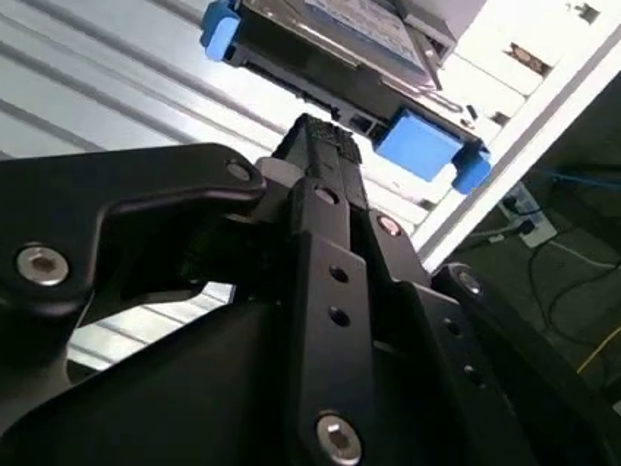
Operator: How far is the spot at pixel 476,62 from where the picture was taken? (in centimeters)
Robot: The camera is 36.0 cm from the spot at pixel 476,62.
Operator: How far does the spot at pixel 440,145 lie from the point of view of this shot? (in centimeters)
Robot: The depth is 21.5 cm.
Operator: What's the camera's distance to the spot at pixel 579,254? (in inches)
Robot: Depth: 57.9 in.
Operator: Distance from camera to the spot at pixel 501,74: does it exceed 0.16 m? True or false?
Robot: True
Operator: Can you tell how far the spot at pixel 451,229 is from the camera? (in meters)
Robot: Approximately 0.436 m.
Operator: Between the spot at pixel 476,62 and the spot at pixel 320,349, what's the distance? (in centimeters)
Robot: Approximately 32.5 cm.
